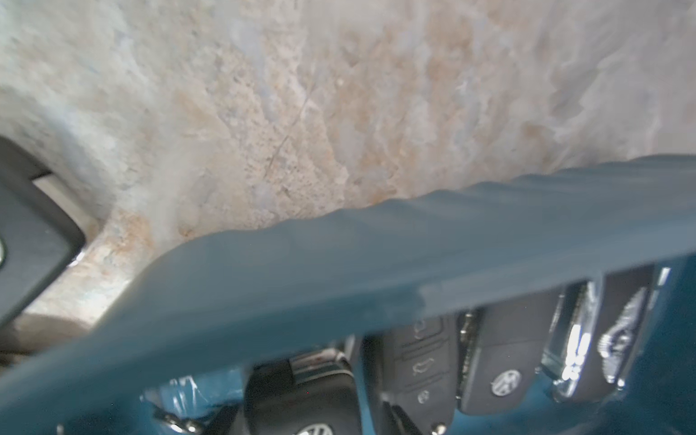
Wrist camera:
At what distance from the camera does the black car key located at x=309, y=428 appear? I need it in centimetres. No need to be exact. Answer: Around 8 cm.
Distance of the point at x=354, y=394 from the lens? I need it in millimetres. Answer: Around 88 mm.
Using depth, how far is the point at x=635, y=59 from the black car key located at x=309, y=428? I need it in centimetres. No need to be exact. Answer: Around 15 cm.
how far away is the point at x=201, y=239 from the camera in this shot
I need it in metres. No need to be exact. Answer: Around 0.08 m.
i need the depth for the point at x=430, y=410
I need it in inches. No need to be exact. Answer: Around 4 in.
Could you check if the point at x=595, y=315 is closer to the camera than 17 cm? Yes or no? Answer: Yes.
